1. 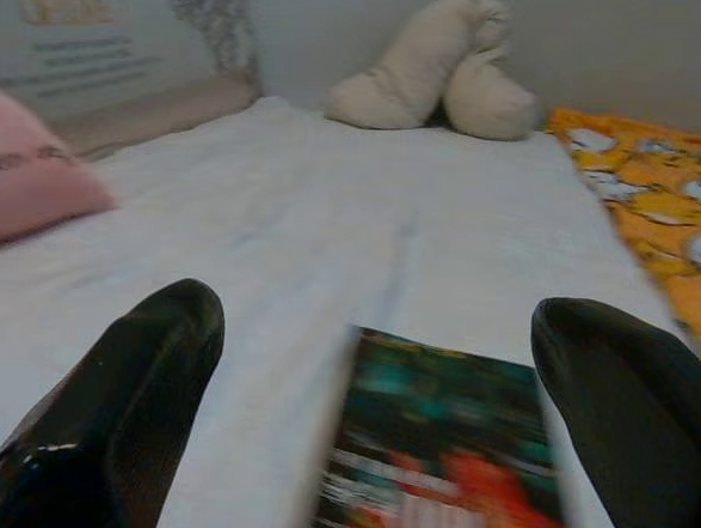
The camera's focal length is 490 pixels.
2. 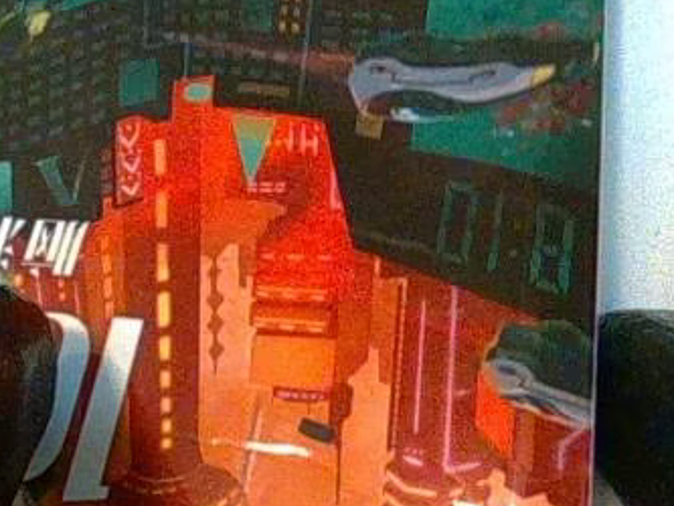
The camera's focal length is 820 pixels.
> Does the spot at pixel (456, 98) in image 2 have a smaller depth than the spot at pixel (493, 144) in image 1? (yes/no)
yes
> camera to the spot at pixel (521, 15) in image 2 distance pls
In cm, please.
about 10.8 centimeters
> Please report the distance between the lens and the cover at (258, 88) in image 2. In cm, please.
about 11.4 centimeters
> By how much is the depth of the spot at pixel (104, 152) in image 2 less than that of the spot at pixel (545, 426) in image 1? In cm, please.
18.5 centimeters
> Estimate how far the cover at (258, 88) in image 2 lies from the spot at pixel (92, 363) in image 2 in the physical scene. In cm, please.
about 4.4 centimeters
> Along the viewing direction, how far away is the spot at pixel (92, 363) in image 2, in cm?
about 10.3 centimeters
